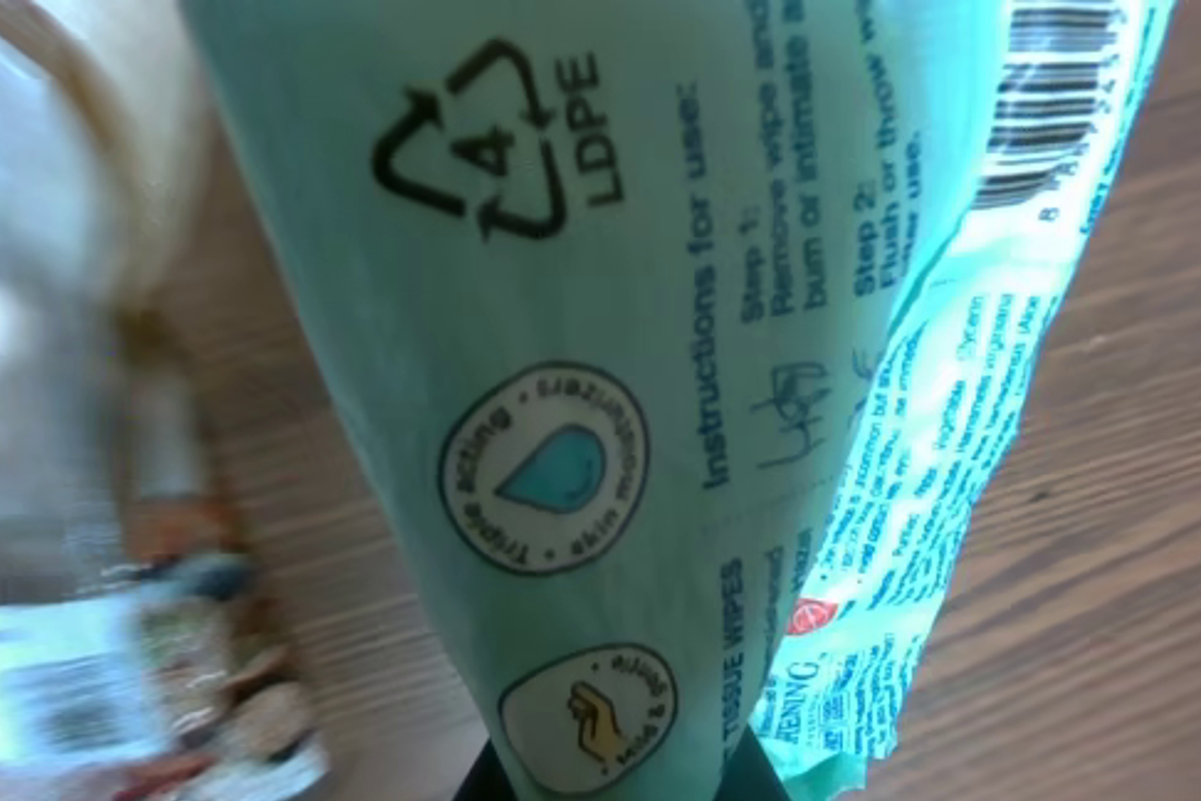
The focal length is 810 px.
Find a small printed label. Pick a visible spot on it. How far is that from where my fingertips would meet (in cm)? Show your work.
Where the fingertips would meet: pixel (609, 731), depth ≈ 9.5 cm
Small printed label: pixel (591, 708), depth ≈ 6.3 cm
Forward = object depth - fingertip depth = 6.3 - 9.5 = -3.2 cm
Right of the fingertips ≈ -0.1 cm
Down from the fingertips ≈ -1.3 cm
Straight-line distance = √(forward² + right² + down²) = √((-3.2)² + (-0.1)² + (-1.3)²) = 3.5 cm
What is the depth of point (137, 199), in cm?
12.8
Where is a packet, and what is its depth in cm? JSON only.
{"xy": [678, 263], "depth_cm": 5.8}
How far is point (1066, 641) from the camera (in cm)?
20.2
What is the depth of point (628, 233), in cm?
5.6
